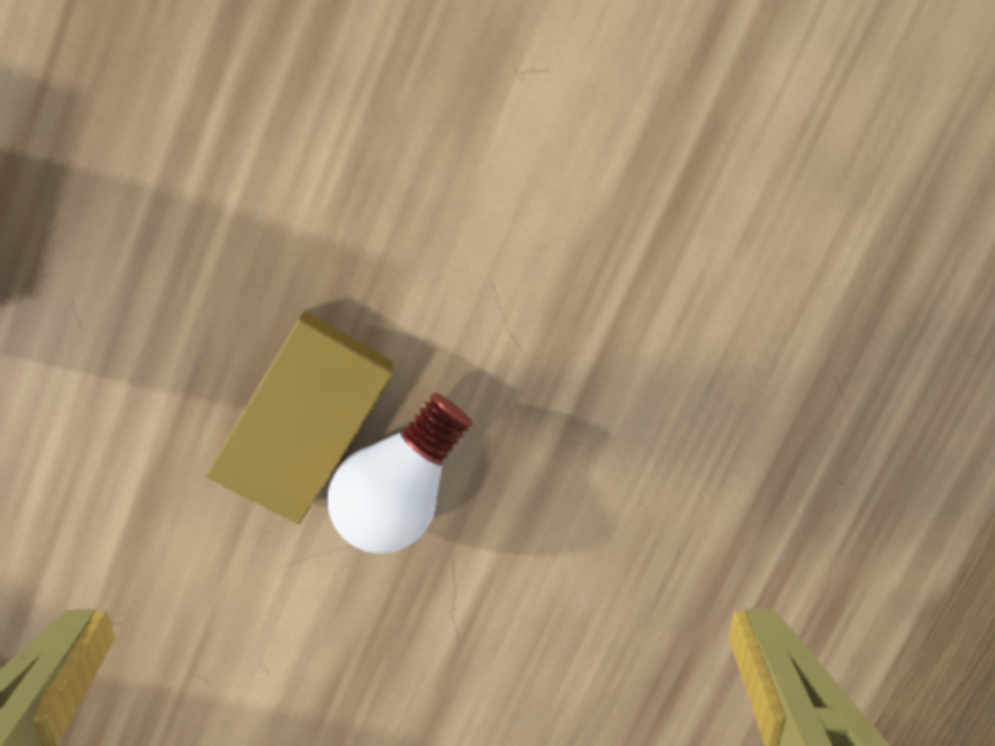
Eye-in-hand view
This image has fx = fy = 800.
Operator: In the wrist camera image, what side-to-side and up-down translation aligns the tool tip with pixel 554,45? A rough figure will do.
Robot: 2 centimeters to the right, then 6 centimeters up
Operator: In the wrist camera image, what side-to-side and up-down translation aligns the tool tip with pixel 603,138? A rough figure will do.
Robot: 4 centimeters to the right, then 4 centimeters up
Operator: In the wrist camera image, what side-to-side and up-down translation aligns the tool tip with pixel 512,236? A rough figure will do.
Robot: 1 centimeter to the right, then 2 centimeters up
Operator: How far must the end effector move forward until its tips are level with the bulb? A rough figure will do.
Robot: approximately 6 centimeters
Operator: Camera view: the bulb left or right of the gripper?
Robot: left
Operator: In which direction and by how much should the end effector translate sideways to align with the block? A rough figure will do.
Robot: 3 centimeters to the left
